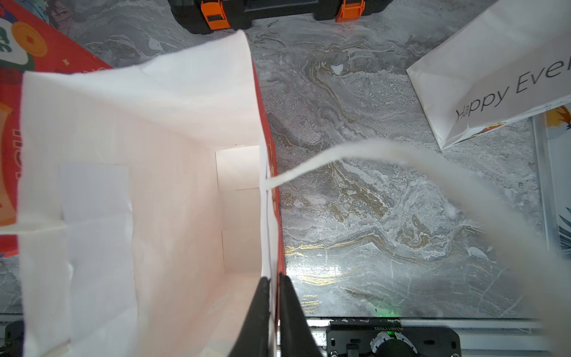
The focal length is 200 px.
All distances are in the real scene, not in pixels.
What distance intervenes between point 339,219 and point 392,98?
8.50 inches

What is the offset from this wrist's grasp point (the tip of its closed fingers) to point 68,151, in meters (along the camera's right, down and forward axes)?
(-0.114, -0.062, 0.013)

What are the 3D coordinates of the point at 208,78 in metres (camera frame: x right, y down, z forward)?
(-0.032, -0.043, 0.094)

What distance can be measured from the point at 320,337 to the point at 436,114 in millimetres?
392

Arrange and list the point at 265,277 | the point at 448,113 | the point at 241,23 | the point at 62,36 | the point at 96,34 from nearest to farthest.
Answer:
the point at 265,277
the point at 62,36
the point at 448,113
the point at 241,23
the point at 96,34

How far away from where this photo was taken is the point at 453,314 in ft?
1.042

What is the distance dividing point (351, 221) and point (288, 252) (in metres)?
0.119

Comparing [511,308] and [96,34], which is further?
[96,34]

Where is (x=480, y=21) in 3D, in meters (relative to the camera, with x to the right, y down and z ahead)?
(0.225, -0.157, 0.220)

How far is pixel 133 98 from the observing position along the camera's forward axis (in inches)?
4.50

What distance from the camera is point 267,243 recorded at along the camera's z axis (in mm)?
97

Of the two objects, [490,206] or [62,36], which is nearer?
[62,36]

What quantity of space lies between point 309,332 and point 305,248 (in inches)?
11.66

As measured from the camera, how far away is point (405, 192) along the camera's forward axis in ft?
1.100

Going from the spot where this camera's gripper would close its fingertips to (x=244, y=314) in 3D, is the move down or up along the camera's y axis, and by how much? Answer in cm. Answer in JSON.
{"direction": "down", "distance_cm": 9.3}

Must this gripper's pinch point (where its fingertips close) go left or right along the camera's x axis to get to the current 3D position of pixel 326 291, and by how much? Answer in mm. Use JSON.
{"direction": "right", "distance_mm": 84}

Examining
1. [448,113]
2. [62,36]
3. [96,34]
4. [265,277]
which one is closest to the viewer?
[265,277]

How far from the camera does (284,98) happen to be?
364 millimetres

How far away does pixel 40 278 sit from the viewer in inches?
3.87

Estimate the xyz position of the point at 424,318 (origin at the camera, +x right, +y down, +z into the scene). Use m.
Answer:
(0.239, 0.217, 0.323)

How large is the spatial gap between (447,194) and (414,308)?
183 mm

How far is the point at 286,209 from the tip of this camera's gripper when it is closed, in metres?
0.258

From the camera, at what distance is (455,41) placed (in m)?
0.250

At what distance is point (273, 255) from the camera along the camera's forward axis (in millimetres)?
96

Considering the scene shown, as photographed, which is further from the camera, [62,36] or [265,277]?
[62,36]

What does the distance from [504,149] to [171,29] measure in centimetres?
63.0

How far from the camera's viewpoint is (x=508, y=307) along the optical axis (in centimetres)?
31.1
